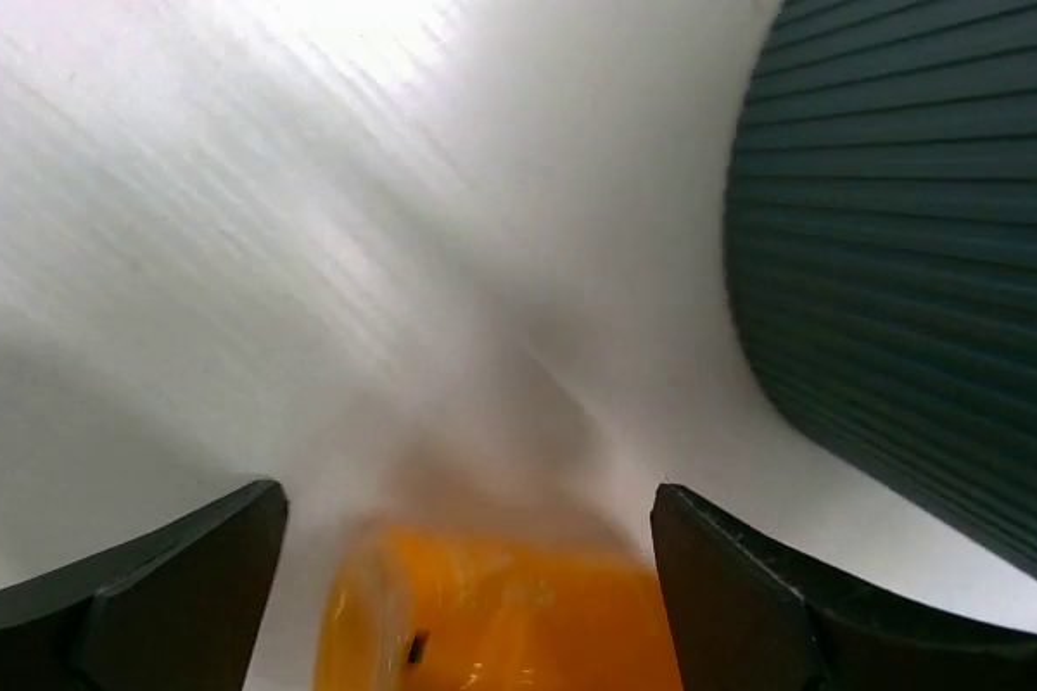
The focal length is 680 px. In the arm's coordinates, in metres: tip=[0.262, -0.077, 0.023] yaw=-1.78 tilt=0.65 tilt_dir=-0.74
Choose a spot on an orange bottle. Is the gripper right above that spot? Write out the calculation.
Orange bottle: pixel (502, 674)
Where the gripper would land: (445, 473)
Gap right in the image ≈ -0.007 m, after correcting for the viewing angle (in raw pixels, the point is right of the landing spot)
Gap up in the image ≈ -0.013 m
Image right, in the arm's axes = (cos(yaw), sin(yaw)) = (cos(-1.78), sin(-1.78)) = (-0.208, -0.978)
Image up, in the arm's axes = (-sin(yaw), cos(yaw)) = (0.978, -0.208)
Move = gap right × image right + gap up × image up = -0.007 × (-0.208, -0.978) + (-0.013) × (0.978, -0.208) = (-0.011, 0.010) m
Goal = tip + move = (0.262, -0.077) + (-0.011, 0.010) = (0.251, -0.067) m
Distance to move = √((-0.011)² + 0.010²) = 0.015 m
Lined up (within 0.02 m)? 0.015 < 0.02, so yes
